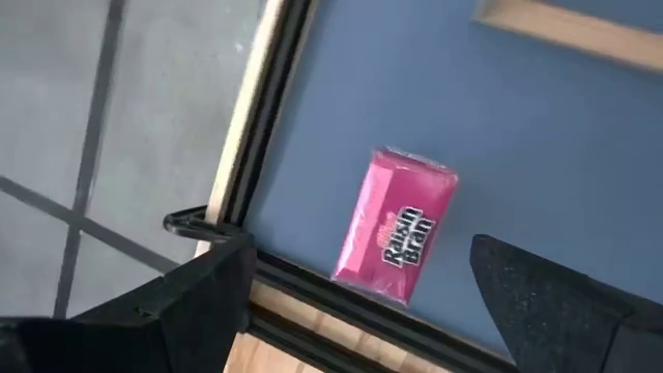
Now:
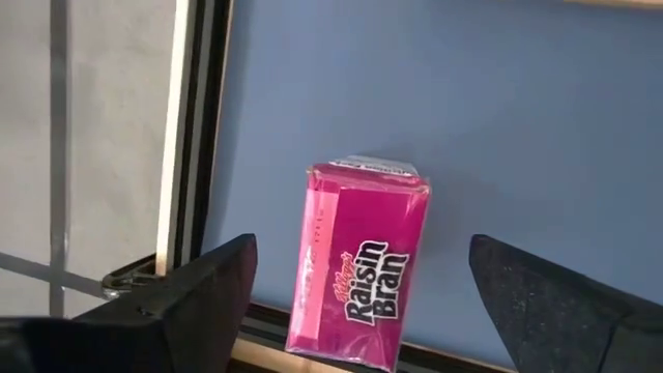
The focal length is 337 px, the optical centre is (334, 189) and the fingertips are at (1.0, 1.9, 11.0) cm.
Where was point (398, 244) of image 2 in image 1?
[429, 213]
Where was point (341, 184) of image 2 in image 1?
[396, 164]
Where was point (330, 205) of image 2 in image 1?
[385, 178]
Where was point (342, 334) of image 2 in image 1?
[376, 270]
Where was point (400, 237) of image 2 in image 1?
[431, 209]
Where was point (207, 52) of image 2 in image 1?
[288, 44]
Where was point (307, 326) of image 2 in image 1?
[352, 262]
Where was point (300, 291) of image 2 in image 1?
[351, 236]
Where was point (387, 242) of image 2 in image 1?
[422, 210]
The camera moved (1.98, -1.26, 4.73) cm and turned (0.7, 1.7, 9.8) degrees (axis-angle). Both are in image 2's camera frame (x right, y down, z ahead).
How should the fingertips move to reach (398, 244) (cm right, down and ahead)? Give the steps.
Match in image 1: (429, 213)
Lens distortion: small
With the camera's turn undone = (429, 213) rotated by (-0.7, -1.7, -9.8) degrees = (421, 201)
Parallax in y = 201 - 244 = -43 px
Pixels from centre = 201 - 189 = 12 px
Depth = (focal length * move down - pixels from centre * move ahead) / parallax = (337 * (-1.26) - 12 * 4.73) / (-43) = (-424.62 - 56.76) / (-43) = -481.38 / (-43) = 11.2 cm
Right of the camera = (x - centre x) * depth / focal length = (398 - 334) * 11.2 / 337 = 2.1 cm
Down from the camera = (y - centre y) * depth / focal length = (244 - 189) * 11.2 / 337 = 1.8 cm
Offset = (right, down, depth) - fingertips = (2.1, 1.8, 11.2) - (1.0, 1.9, 11.0) = (1.1, -0.1, 0.2) cm
Would the fingertips close on that exact spot? yes
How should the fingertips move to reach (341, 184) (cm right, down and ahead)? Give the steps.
Match in image 1: (396, 164)
Lens distortion: small
With the camera's turn undone = (396, 164) rotated by (-0.7, -1.7, -9.8) degrees = (381, 159)
Parallax in x = 381 - 341 = 40 px
Pixels from centre = 381 - 334 = 47 px
Depth = (focal length * move right - pixels from centre * move ahead) / parallax = (337 * 1.98 - 47 * 4.73) / 40 = (667.26 - 222.31) / 40 = 444.95 / 40 = 11.1 cm
Right of the camera = (x - centre x) * depth / focal length = (341 - 334) * 11.1 / 337 = 0.2 cm
Down from the camera = (y - centre y) * depth / focal length = (184 - 189) * 11.1 / 337 = -0.2 cm
Offset = (right, down, depth) - fingertips = (0.2, -0.2, 11.1) - (1.0, 1.9, 11.0) = (-0.8, -2.1, 0.1) cm
Would the fingertips close on that exact spot? no
